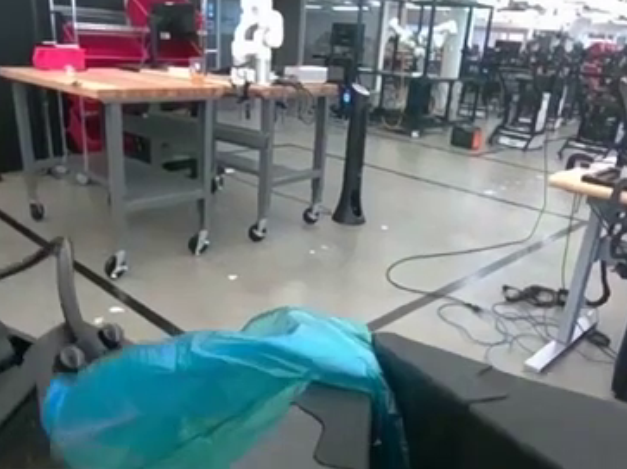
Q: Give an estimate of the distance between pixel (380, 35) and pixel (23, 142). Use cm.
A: 388.7 centimeters
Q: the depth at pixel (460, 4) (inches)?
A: 232.2 inches
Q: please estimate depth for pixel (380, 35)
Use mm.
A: 6087 millimeters
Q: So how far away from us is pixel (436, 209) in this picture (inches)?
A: 173.0 inches
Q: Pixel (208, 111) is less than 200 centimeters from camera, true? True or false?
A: False
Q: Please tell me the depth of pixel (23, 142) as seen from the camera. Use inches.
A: 143.5 inches
